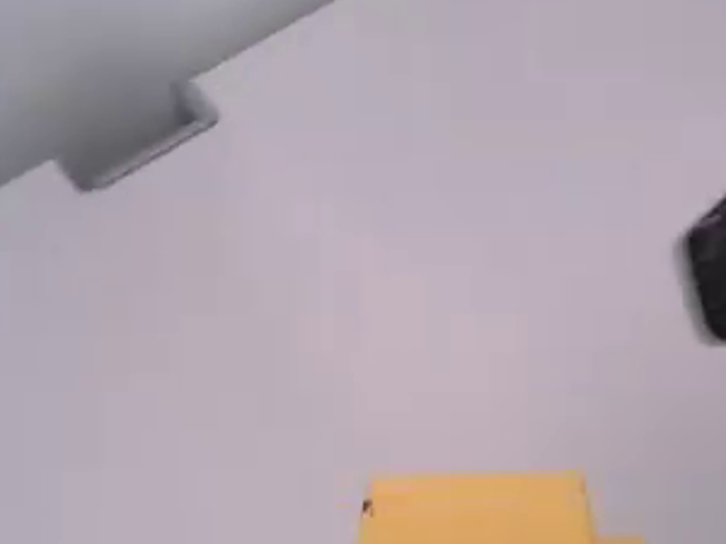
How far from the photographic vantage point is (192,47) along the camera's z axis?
1.511ft

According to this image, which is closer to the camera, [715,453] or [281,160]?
[715,453]

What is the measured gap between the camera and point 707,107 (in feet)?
1.25

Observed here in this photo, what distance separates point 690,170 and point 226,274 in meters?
0.18

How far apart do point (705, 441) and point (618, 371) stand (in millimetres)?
39

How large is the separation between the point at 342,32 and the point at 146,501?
9.09 inches

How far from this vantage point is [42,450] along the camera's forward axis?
1.127ft

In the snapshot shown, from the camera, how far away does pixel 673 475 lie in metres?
0.29

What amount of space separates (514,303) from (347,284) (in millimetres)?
64

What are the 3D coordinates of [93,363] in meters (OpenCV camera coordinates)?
(-0.097, 0.035, 0.362)

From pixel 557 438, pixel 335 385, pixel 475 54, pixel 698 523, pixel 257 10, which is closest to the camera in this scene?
pixel 698 523

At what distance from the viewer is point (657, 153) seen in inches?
14.65

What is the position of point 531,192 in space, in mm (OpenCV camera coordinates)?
(66, -31, 372)

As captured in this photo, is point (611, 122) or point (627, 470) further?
point (611, 122)

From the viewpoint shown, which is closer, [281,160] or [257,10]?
[281,160]

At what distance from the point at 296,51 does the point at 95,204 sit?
0.11 m

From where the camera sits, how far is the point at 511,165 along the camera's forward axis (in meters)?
0.38

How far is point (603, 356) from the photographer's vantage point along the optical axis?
1.057 feet

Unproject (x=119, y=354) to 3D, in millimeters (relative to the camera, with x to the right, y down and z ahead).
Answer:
(-88, 31, 362)

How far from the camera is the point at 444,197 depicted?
0.38 m

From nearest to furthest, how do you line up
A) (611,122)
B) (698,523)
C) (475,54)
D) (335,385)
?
1. (698,523)
2. (335,385)
3. (611,122)
4. (475,54)

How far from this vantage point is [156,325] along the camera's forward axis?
1.205 feet

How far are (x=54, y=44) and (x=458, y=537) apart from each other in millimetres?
394
